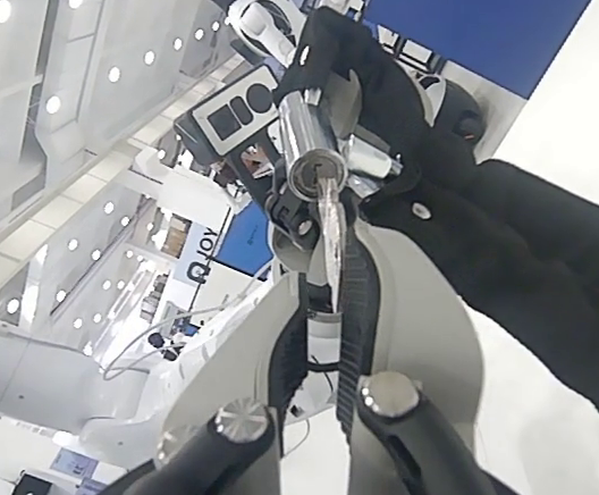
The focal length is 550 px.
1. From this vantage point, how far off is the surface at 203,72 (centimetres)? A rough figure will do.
~622 centimetres
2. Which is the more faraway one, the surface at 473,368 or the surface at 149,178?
the surface at 149,178
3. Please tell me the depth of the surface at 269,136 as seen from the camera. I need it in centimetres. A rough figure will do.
~33 centimetres
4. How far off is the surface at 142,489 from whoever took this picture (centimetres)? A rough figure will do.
~7 centimetres
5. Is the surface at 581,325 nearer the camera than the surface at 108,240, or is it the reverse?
the surface at 581,325
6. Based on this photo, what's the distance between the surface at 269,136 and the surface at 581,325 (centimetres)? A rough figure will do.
~21 centimetres
